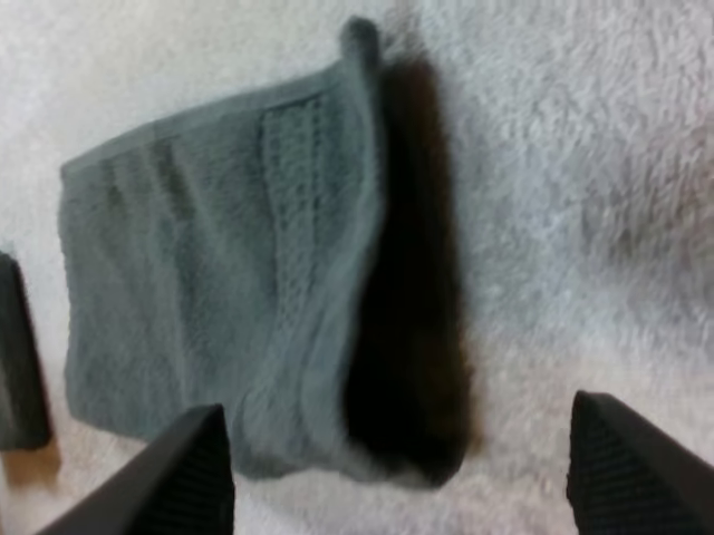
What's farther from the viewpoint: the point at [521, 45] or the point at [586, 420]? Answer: The point at [521, 45]
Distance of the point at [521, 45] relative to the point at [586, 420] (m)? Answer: 0.123 meters
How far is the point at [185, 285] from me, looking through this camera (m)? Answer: 0.300 meters
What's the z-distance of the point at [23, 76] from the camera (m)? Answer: 0.479 meters
